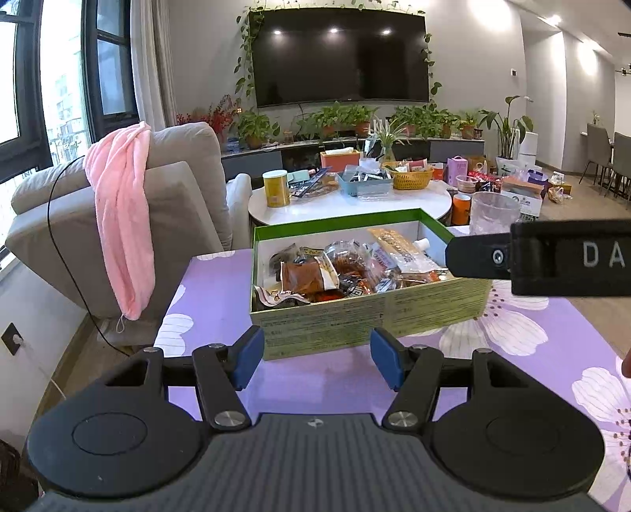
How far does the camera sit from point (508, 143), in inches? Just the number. 98.2
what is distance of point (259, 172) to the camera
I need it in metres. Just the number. 2.346
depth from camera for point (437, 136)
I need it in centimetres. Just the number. 243.1
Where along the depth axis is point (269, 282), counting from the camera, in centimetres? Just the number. 43.9
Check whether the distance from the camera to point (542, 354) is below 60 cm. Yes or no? Yes.
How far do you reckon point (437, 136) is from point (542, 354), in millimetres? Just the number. 2691
